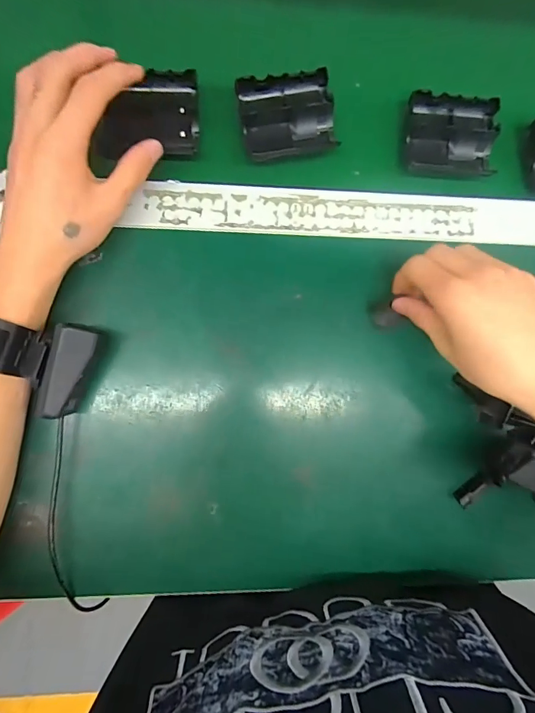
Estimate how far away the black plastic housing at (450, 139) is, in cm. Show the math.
Edge pixels: (403, 133), (499, 133)
Physical size ≈ 8.5 cm
Apparent size = 499 − 403 = 96 px
Focal length ≈ 400 px
Distance = focal length × physical size / apparent size = 400 × 8.5 / 96 = 35.4 cm
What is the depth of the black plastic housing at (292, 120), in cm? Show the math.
Edge pixels: (239, 121), (333, 107)
Physical size ≈ 8.2 cm
Apparent size = √((333 − 239)² + (121 − 107)²) = 95 px
Distance = focal length × physical size / apparent size = 400 × 8.2 / 95 = 34.5 cm
